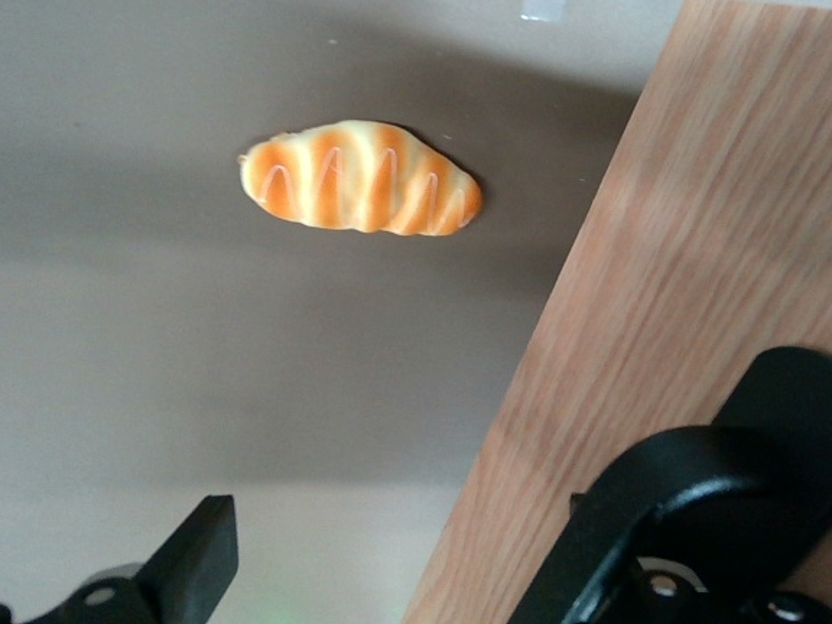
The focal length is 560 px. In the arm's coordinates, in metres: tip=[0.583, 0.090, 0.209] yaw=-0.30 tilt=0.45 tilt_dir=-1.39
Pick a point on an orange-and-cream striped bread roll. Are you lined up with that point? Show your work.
Orange-and-cream striped bread roll: at (358, 179)
Going straight down, the gripper lands at: (343, 225)
Gap right in the image ≈ 0.010 m
Gap up in the image ≈ 0.027 m
Image right, in the arm's axes = (cos(yaw), sin(yaw)) = (cos(-0.30), sin(-0.30)) = (0.955, -0.296)
Image up, in the arm's axes = (-sin(yaw), cos(yaw)) = (0.296, 0.955)
Move = gap right × image right + gap up × image up = 0.010 × (0.955, -0.296) + 0.027 × (0.296, 0.955) = (0.018, 0.023) m
New position = tip + move = (0.583, 0.090) + (0.018, 0.023) = (0.601, 0.113) m
Length of the move = √(0.018² + 0.023²) = 0.029 m
Lined up (within 0.02 m)? 0.029 ≥ 0.02, so no
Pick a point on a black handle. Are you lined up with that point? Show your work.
Black handle: at (783, 431)
Going straight down, the gripper lands at: (343, 225)
Gap right in the image ≈ 0.069 m
Gap up in the image ≈ 0.053 m, ignoring height (the point only appears below the landing spot because of the viewpoint)
Image right, in the arm's axes = (cos(yaw), sin(yaw)) = (cos(-0.30), sin(-0.30)) = (0.955, -0.296)
Image up, in the arm's axes = (-sin(yaw), cos(yaw)) = (0.296, 0.955)
Move = gap right × image right + gap up × image up = 0.069 × (0.955, -0.296) + 0.053 × (0.296, 0.955) = (0.082, 0.030) m
New position = tip + move = (0.583, 0.090) + (0.082, 0.030) = (0.665, 0.120) m
Length of the move = √(0.082² + 0.030²) = 0.087 m
Lined up (within 0.02 m)? 0.087 ≥ 0.02, so no
